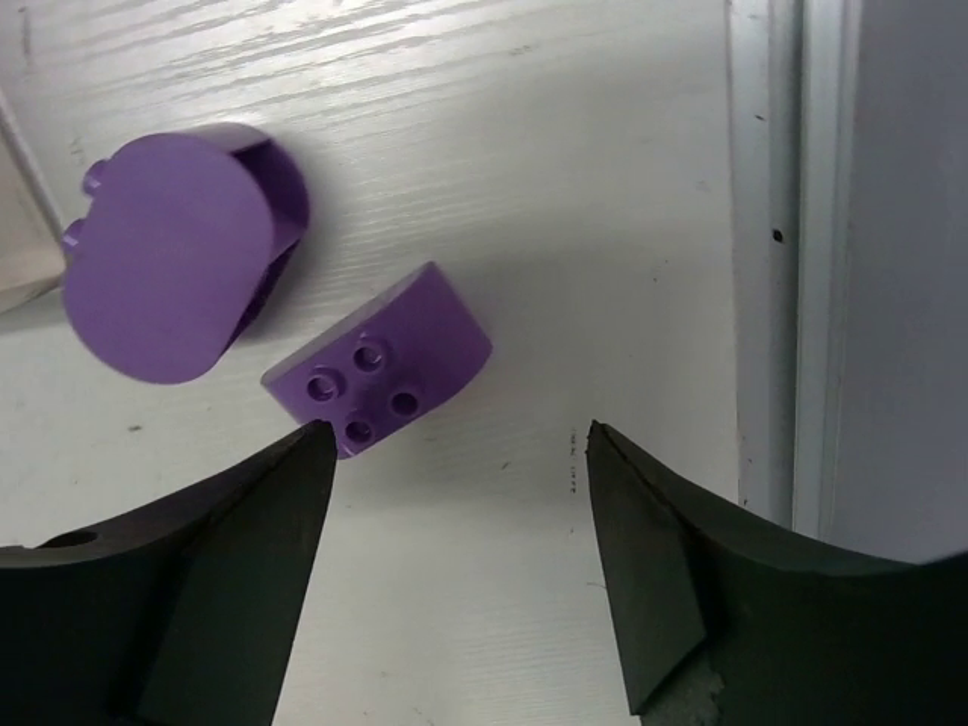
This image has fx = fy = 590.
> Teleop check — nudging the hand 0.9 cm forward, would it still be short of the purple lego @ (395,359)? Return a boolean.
True
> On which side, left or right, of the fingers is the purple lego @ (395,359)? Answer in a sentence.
The purple lego @ (395,359) lies to the gripper's left.
